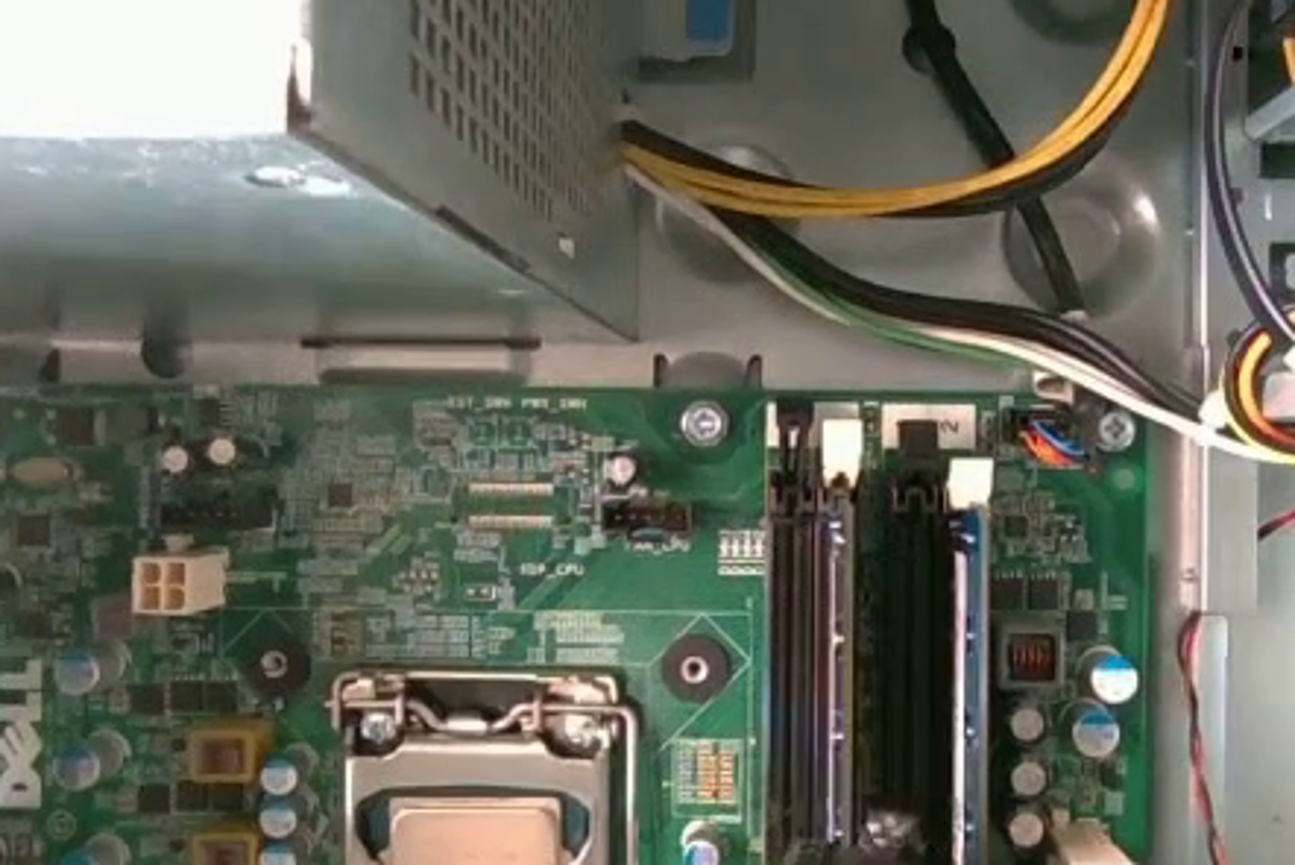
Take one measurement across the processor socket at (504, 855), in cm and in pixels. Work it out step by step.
Actual size ≈ 5.0 cm
Endpoints: (343, 858), (633, 854)
Size in pixels = √((633 - 343)² + (858 - 854)²) = 290 px
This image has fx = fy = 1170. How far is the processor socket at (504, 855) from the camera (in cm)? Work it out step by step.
Distance = focal length · actual size / size in pixels = 1170 · 5.0 / 290 = 20.2 cm
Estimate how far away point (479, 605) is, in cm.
20.6
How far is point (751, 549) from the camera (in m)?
0.206
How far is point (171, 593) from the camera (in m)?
0.195
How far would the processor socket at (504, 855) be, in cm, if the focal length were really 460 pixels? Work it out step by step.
Distance = focal length · actual size / size in pixels = 460 · 5.0 / 290 = 7.9 cm
